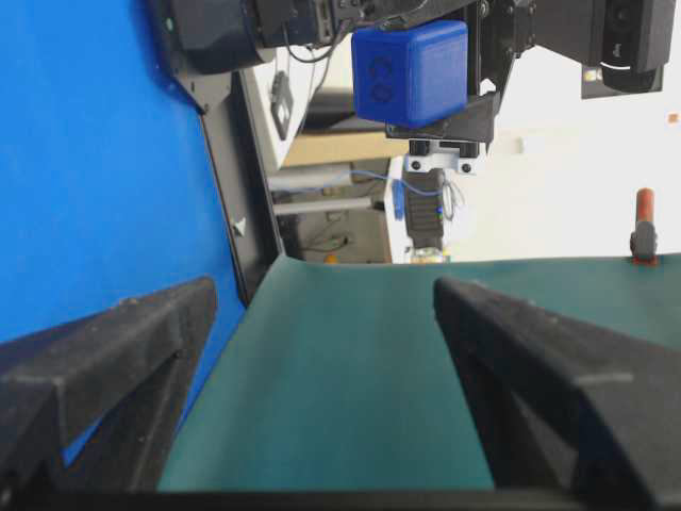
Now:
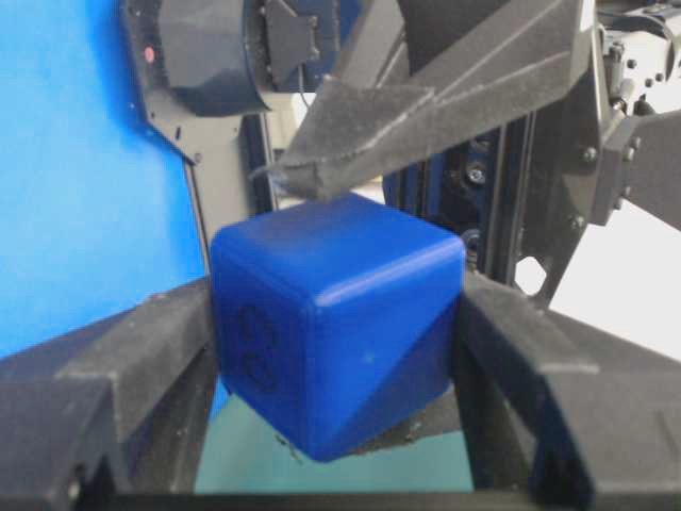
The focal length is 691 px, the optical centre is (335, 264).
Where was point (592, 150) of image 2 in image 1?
[510, 8]
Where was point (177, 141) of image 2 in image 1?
[192, 93]
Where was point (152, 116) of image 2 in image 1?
[176, 72]
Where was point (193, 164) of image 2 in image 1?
[203, 113]
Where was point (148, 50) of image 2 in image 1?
[168, 20]
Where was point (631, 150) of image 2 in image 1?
[533, 9]
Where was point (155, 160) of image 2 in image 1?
[177, 109]
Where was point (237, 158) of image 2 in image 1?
[229, 113]
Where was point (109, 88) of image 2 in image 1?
[143, 51]
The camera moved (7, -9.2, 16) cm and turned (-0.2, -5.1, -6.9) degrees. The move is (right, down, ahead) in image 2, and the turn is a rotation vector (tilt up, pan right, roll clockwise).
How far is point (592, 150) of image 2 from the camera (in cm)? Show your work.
Match in image 1: (510, 8)
Lens distortion: small
With the camera's turn undone = (510, 8) rotated by (0.2, 5.1, 6.9) degrees = (608, 25)
Parallax in y = 25 − 150 = -125 px
Pixels from centre = 25 − 264 = -239 px
Depth = (focal length × move down − pixels from centre × move ahead) / parallax = (691 × (-9.2) − (-239) × 16) / (-125) = (-6357.2 − (-3824)) / (-125) = -2533.2 / (-125) = 20.3 cm
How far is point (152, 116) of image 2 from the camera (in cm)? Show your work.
Match in image 1: (176, 72)
Lens distortion: small
With the camera's turn undone = (176, 72) rotated by (0.2, 5.1, 6.9) degrees = (263, 58)
Parallax in x = 263 − 152 = 111 px
Pixels from centre = 263 − 335 = -72 px
Depth = (focal length × move right − pixels from centre × move ahead) / parallax = (691 × 7 − (-72) × 16) / 111 = (4837 − (-1152)) / 111 = 5989 / 111 = 54.0 cm
